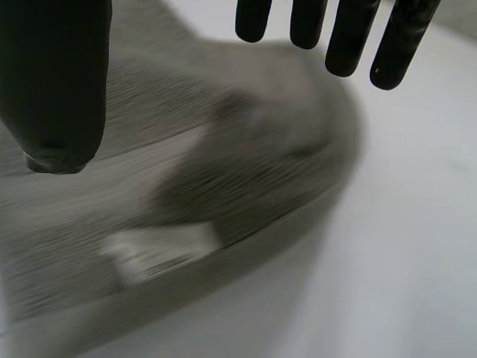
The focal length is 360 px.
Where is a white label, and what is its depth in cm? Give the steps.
Location: (157, 251)
Opposite edges: (113, 263), (216, 227)
Size in pixels = sqrt((216 - 113)**2 + (263 - 227)**2) = 109 px
Actual size ~ 5.8 cm
Depth = focal length * actual size / size in pixels = 360 * 5.8 / 109 = 19.2 cm
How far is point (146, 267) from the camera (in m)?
0.183
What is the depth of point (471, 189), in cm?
30.3
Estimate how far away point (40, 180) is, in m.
0.201
